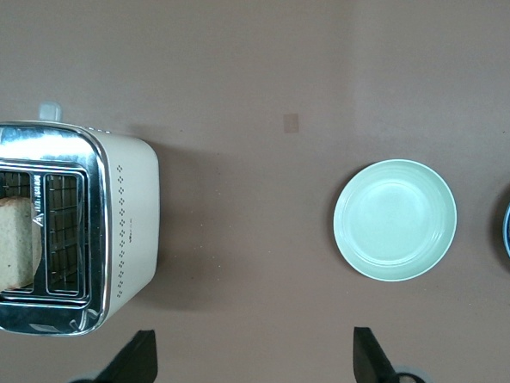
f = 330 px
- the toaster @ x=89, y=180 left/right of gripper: Left.
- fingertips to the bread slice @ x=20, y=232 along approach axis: 20.8 centimeters.
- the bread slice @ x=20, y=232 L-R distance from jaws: 27.9 centimeters to the left.
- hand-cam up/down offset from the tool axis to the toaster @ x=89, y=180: 7.7 centimeters up.
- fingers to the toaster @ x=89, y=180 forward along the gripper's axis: 20.6 centimeters.
